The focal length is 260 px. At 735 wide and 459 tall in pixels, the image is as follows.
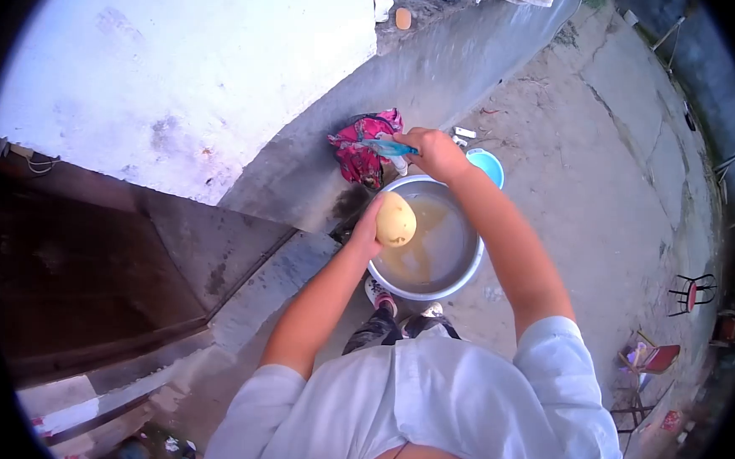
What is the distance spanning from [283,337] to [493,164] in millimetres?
1279

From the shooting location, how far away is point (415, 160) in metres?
0.390

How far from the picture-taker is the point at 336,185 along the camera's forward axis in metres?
0.801

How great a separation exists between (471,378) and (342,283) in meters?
0.257

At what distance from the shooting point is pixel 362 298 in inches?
51.84

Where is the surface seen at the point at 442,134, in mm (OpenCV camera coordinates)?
(112, -141, 354)

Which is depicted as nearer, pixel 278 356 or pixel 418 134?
pixel 278 356

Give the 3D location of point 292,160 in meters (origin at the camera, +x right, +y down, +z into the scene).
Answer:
(-0.153, -0.140, 0.496)

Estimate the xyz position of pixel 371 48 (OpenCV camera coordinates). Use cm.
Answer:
(0.5, -30.6, 35.7)

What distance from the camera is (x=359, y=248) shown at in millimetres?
454

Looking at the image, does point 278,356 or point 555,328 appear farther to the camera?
point 278,356

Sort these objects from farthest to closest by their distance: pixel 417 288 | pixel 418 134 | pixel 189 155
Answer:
pixel 417 288 → pixel 418 134 → pixel 189 155

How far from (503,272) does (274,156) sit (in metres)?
0.415

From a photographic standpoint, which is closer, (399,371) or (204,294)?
(399,371)

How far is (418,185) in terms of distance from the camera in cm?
85.0

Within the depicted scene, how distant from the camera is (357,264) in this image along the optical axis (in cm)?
44.7

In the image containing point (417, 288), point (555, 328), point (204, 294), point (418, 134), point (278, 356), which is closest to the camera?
point (555, 328)

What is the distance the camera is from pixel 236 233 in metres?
1.375

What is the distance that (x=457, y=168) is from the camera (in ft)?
1.135

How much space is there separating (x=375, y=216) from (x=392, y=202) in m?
0.043

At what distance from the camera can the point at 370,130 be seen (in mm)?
430

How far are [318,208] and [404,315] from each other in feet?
2.583

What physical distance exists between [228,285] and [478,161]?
157.6 cm
